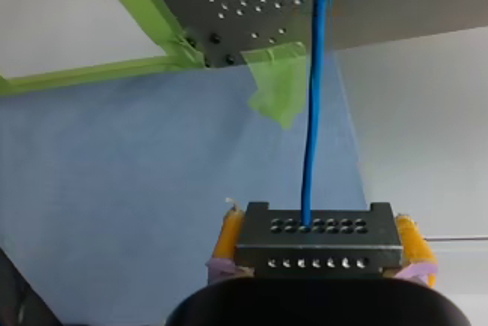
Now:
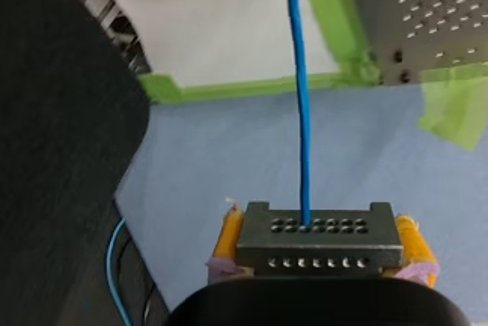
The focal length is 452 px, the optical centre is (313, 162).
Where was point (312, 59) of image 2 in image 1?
[133, 44]
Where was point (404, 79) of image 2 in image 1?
[229, 60]
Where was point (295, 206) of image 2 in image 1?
[162, 192]
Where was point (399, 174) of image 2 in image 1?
[260, 152]
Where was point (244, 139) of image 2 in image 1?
[96, 129]
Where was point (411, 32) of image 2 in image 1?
[221, 13]
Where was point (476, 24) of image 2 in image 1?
[277, 5]
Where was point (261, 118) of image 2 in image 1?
[109, 106]
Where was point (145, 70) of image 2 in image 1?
out of view
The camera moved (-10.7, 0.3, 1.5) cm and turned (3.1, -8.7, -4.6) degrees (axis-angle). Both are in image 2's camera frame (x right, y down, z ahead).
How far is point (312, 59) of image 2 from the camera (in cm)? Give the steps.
Match in image 1: (133, 44)
Lens distortion: small
Corrected for the turn = (133, 44) rotated by (-3.1, 8.7, 4.6) degrees = (219, 64)
Shift in x = 219 - 312 = -93 px
Pixels from centre = 219 - 313 = -94 px
Depth = (focal length × move right - pixels from centre × move ahead) / shift = (452 × (-10.7) - (-94) × 1.5) / (-93) = (-4836.4 - (-141)) / (-93) = -4695.4 / (-93) = 50.5 cm
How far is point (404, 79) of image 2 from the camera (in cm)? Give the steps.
Match in image 1: (229, 60)
Lens distortion: small
Corrected for the turn = (229, 60) rotated by (-3.1, 8.7, 4.6) degrees = (306, 83)
Shift in x = 306 - 404 = -98 px
Pixels from centre = 306 - 313 = -7 px
Depth = (focal length × move right - pixels from centre × move ahead) / shift = (452 × (-10.7) - (-7) × 1.5) / (-98) = (-4836.4 - (-10.5)) / (-98) = -4825.9 / (-98) = 49.2 cm
